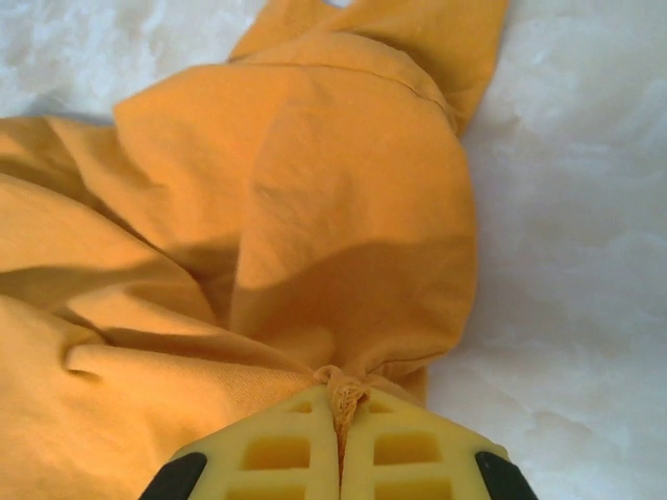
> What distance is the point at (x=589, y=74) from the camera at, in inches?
6.4
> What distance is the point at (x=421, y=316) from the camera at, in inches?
6.4
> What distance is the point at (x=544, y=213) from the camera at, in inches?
6.3
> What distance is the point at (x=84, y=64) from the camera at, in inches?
11.8
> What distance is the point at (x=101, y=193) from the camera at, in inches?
9.3
